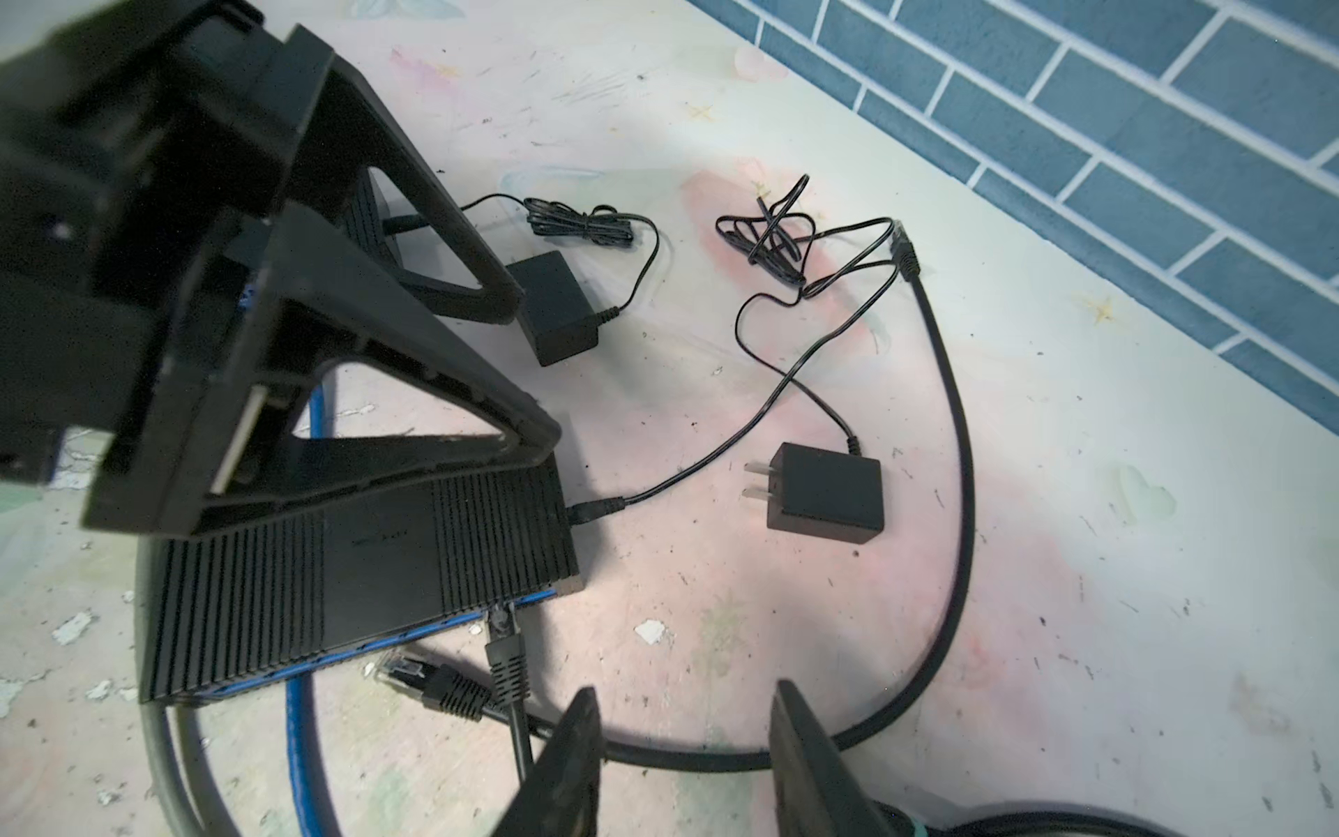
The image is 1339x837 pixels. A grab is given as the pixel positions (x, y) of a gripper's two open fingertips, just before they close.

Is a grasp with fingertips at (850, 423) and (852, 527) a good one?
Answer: No

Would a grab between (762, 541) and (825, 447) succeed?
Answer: Yes

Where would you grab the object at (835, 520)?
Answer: [[798, 438], [812, 567]]

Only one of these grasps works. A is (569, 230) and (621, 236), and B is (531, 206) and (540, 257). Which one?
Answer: B

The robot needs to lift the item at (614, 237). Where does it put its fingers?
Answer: [[519, 226], [661, 237]]

